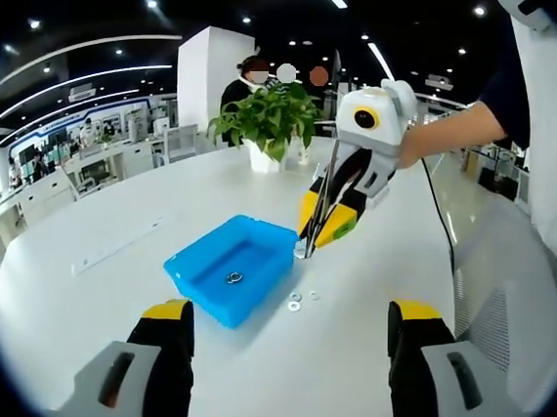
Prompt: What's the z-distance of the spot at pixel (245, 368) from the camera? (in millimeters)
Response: 164 millimeters

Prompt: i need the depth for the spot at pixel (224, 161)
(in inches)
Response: 37.5 inches

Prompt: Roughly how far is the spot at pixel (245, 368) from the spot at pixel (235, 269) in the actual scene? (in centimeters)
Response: 16.1 centimeters

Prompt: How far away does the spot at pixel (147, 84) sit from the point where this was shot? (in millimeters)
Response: 4065 millimeters

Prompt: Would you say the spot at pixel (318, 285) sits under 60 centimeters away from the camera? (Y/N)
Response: Y

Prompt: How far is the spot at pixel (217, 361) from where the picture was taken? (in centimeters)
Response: 16.8 centimeters

